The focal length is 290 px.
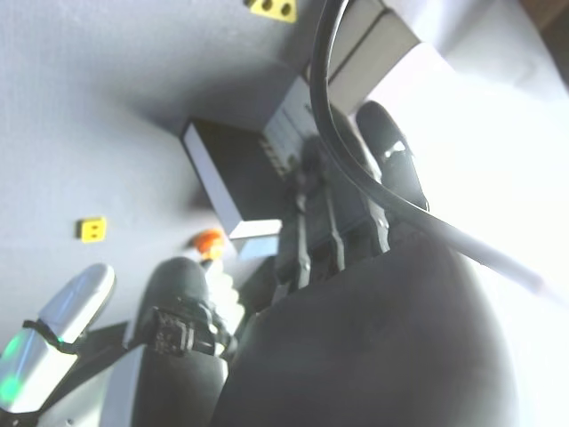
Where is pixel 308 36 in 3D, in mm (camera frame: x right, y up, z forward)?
(8, 181, 280)

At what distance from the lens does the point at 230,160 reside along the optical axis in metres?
0.292

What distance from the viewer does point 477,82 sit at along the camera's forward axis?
400mm

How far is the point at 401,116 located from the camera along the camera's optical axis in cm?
29.8

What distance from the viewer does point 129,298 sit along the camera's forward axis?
1.959 ft

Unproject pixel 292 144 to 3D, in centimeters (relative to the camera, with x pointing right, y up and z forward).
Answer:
(-1.0, 8.8, 32.8)

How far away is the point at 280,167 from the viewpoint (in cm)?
33.4

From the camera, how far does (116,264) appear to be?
44.7cm

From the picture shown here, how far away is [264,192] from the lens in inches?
11.53

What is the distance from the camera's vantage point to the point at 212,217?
1.541ft

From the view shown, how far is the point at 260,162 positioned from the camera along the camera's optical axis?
0.318 m
